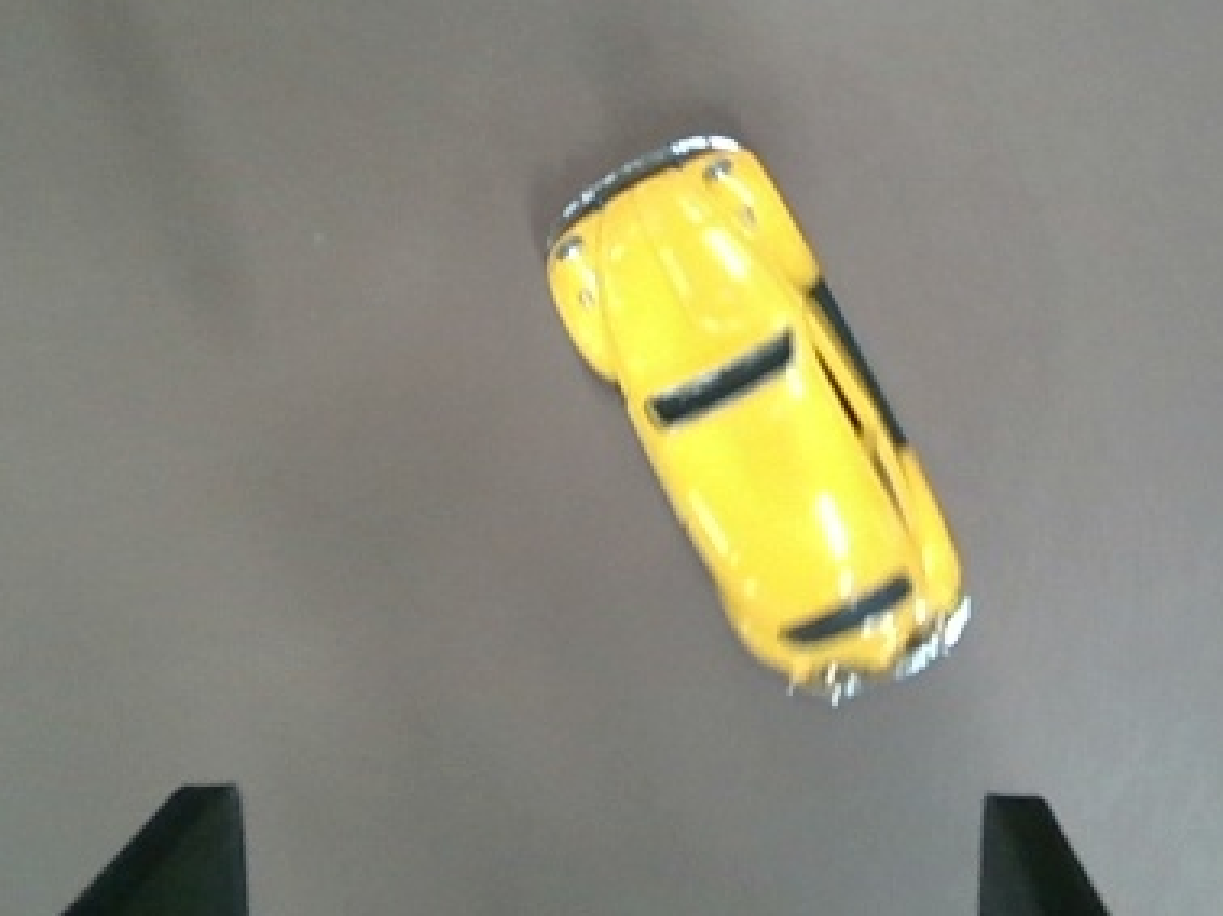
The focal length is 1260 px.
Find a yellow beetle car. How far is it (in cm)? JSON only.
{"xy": [687, 286], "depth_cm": 21.8}
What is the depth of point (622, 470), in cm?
25.2
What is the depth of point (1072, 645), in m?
0.257
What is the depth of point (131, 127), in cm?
24.0
